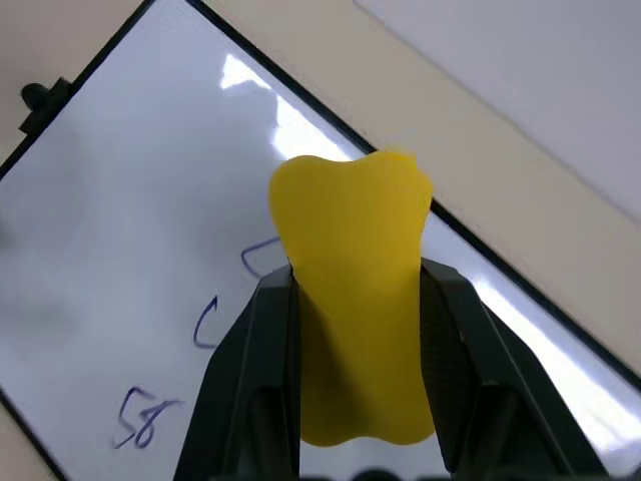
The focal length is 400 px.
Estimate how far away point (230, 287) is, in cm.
16.3
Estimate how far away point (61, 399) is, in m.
0.173
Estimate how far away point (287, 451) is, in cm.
6.8
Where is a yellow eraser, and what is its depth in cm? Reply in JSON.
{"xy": [348, 217], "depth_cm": 8.8}
